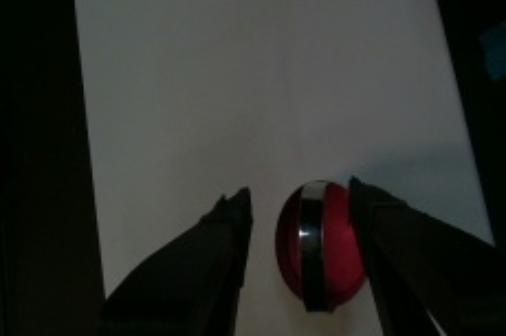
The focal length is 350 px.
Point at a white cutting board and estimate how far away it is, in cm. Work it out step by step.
Pixel: (273, 38)
Endpoints: (94, 161), (464, 123)
Span in the image = sqrt((464 - 94)^2 + (161 - 123)^2) = 372 px
Actual span: about 27.3 cm
Distance = focal length * actual span / span in the image = 350 * 27.3 / 372 = 25.7 cm
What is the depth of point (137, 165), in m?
0.267
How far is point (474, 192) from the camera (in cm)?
21.4
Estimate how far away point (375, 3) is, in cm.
23.5
